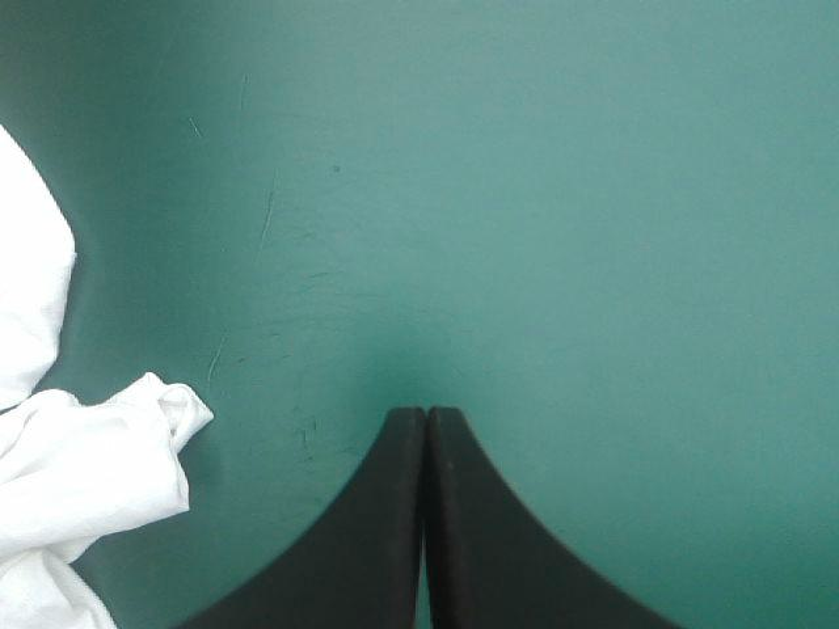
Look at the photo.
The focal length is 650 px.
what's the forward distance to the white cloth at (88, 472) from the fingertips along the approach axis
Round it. Approx. 14 centimetres
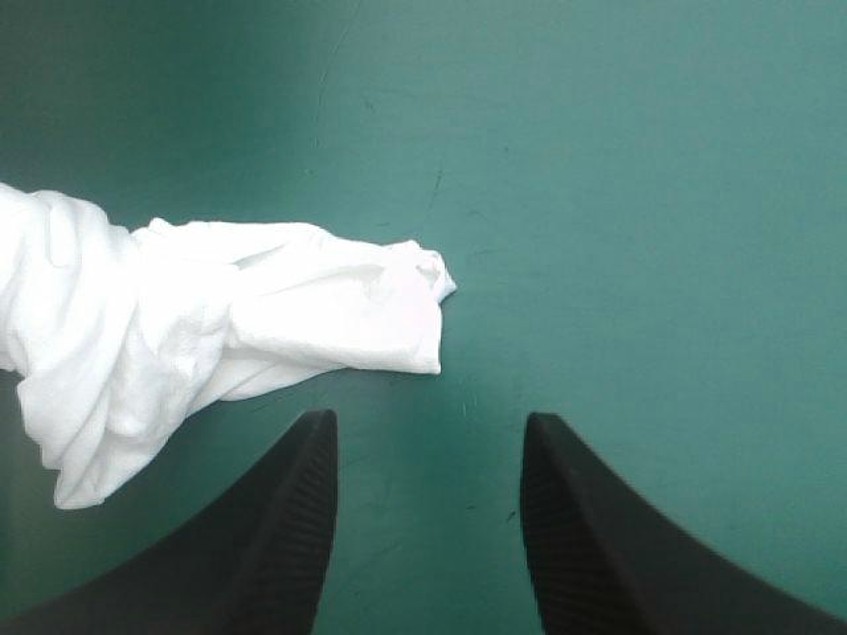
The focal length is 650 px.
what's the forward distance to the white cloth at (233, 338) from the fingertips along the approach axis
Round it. Approx. 18 centimetres
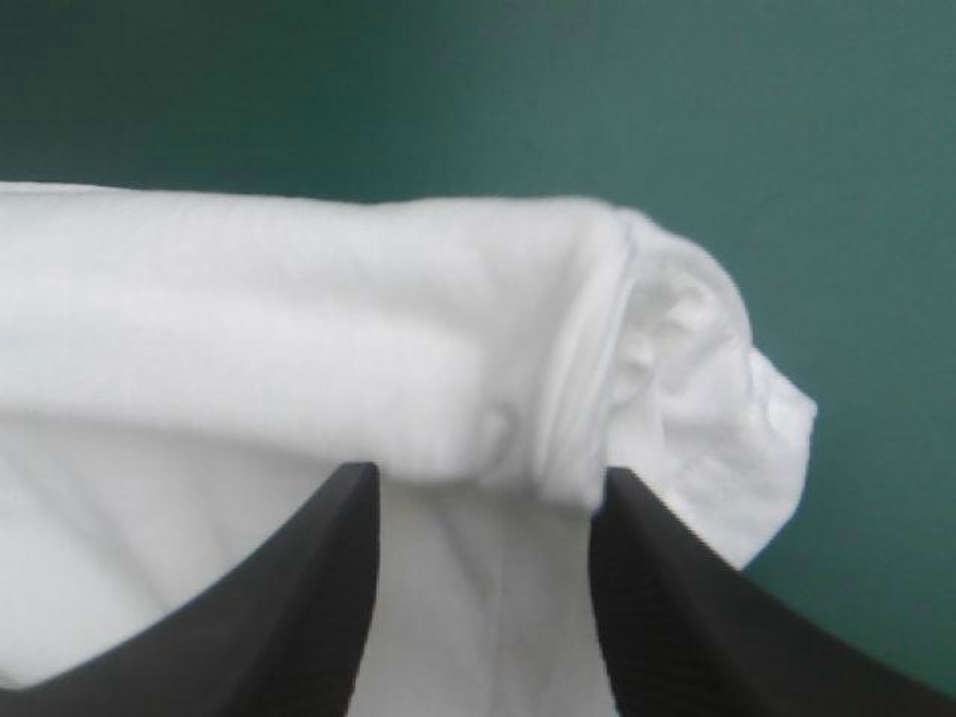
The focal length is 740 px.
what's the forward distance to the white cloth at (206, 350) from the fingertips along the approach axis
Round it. Approx. 5 centimetres
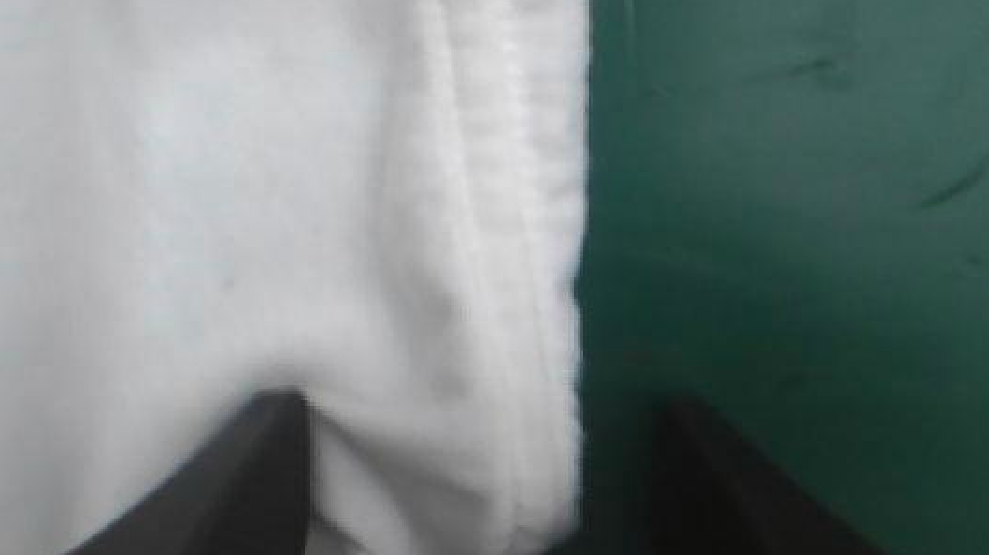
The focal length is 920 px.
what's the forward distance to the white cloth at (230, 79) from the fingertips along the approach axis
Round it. Approx. 1 centimetre
